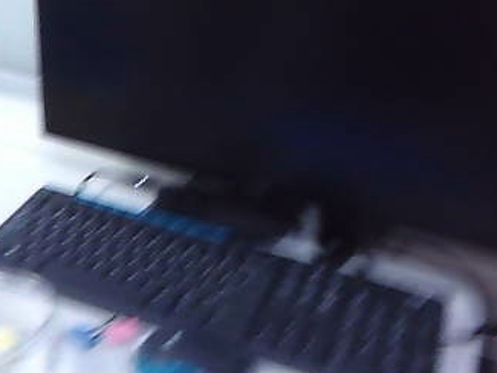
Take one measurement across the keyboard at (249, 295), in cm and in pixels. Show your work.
Real size ≈ 43.4 cm
Endpoints: (8, 218), (436, 355)
Apparent size = sqrt((436 - 8)^2 + (355 - 218)^2) = 449 px
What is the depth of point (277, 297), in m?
0.635
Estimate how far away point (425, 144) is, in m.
0.593
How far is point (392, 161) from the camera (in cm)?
61.4
